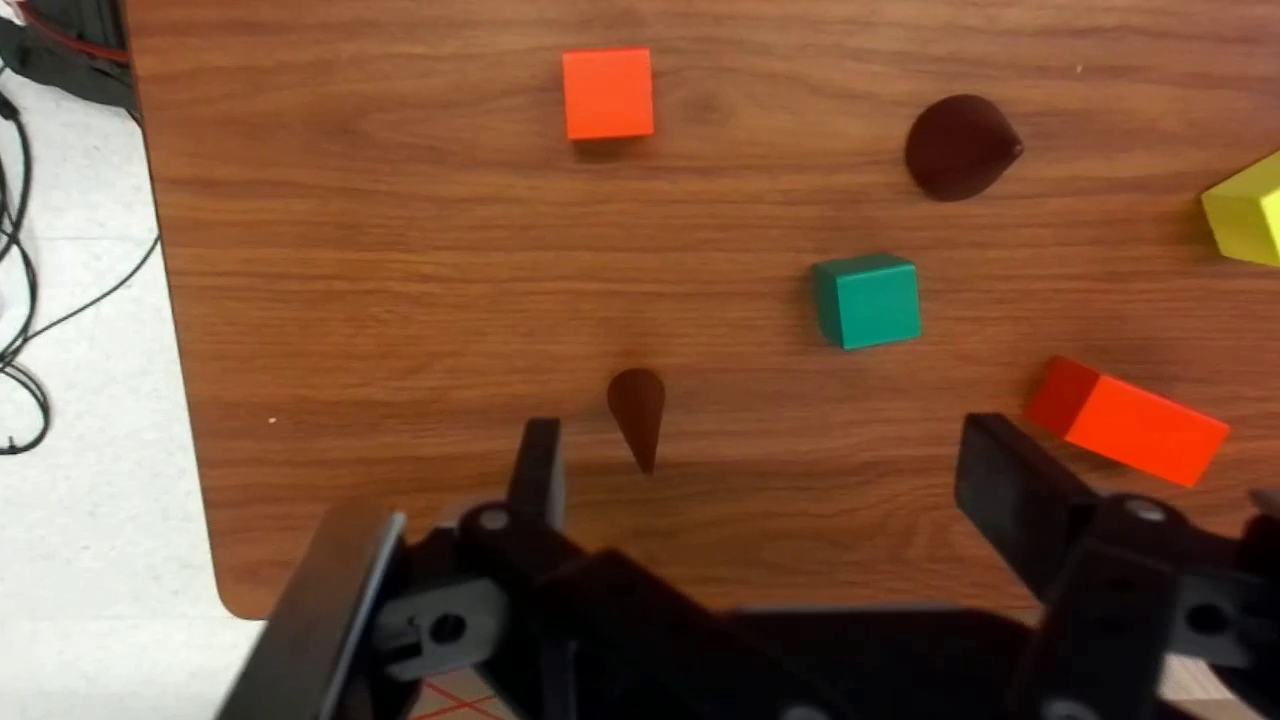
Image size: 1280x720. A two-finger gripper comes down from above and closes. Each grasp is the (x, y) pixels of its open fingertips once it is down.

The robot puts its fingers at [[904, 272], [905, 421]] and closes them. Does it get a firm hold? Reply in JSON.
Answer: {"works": false, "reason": "finger_hits_object"}

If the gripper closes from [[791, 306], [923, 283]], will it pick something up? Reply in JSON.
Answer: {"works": true}

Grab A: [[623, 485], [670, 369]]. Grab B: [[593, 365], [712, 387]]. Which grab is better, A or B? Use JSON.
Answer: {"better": "A", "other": "misses"}

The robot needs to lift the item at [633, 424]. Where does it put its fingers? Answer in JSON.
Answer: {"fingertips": [[585, 375], [689, 478]]}

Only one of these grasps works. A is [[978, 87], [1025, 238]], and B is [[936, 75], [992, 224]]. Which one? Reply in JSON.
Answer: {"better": "B", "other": "slips"}

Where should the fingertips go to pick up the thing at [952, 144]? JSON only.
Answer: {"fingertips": [[884, 143], [1036, 146]]}

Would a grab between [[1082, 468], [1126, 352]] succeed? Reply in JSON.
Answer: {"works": true}

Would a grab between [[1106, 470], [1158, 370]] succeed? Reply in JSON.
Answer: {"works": true}

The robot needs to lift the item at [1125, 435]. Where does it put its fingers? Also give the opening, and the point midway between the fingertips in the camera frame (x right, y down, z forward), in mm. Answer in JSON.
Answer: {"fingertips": [[1079, 466], [1143, 358]], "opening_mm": 52, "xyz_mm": [198, 22, 309]}

